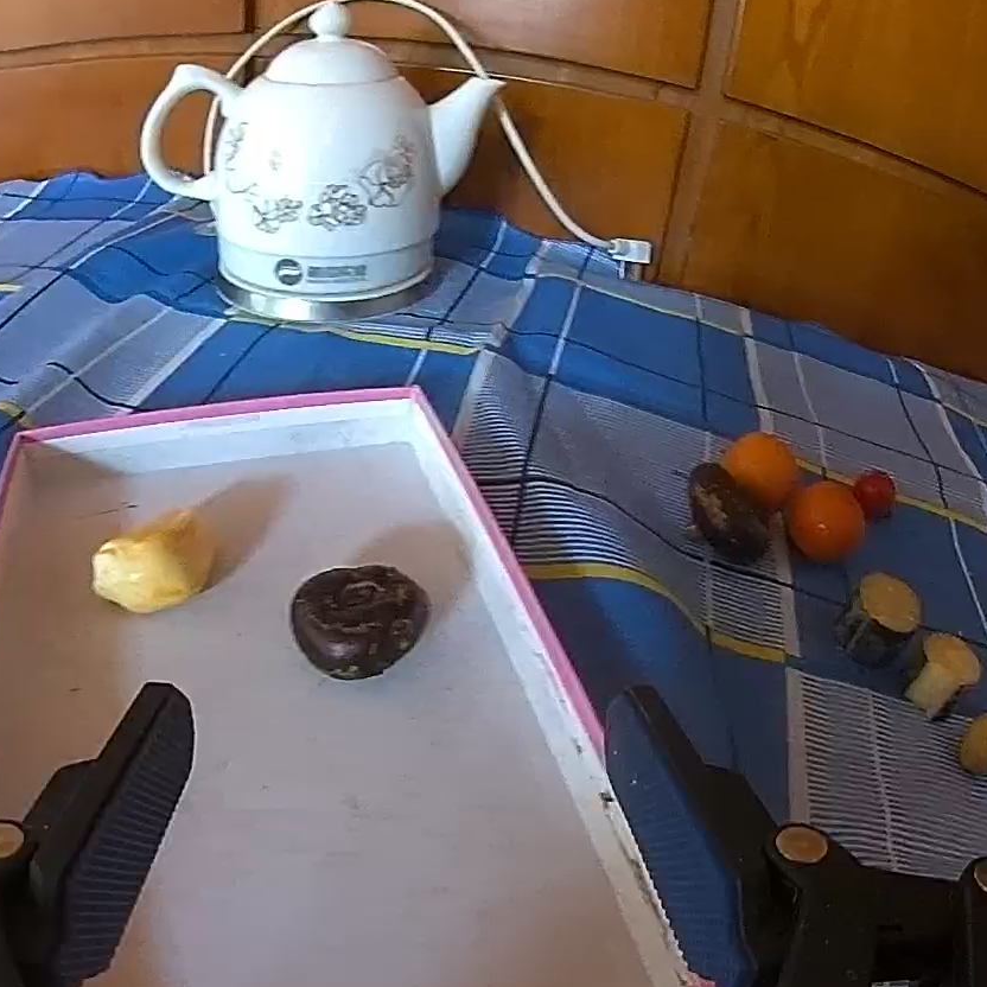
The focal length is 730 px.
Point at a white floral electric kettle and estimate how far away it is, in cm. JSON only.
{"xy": [332, 173], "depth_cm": 39.1}
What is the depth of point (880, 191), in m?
0.458
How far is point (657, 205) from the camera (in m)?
0.536
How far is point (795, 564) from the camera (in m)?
0.310
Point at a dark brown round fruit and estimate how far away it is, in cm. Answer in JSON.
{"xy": [352, 617], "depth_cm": 23.2}
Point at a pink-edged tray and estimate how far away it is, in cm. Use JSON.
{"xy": [399, 976], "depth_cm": 16.6}
